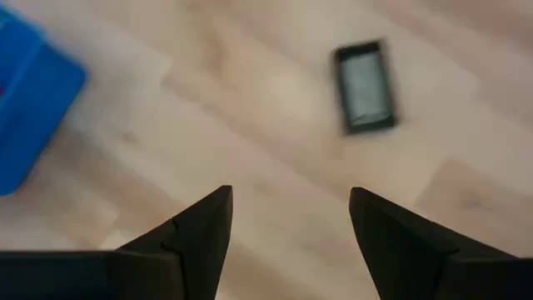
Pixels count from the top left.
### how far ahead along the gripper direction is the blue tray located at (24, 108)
It's 8.8 cm.

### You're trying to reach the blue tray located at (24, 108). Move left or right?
Left.

